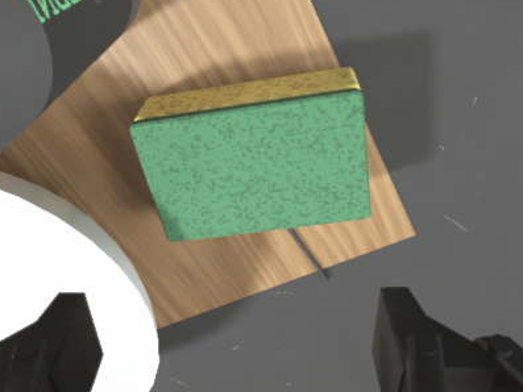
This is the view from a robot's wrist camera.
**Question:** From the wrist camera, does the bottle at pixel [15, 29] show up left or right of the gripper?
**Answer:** Left

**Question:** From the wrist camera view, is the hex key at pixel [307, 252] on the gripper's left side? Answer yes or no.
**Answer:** No

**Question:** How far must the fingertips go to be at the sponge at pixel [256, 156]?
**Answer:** About 9.7 centimeters

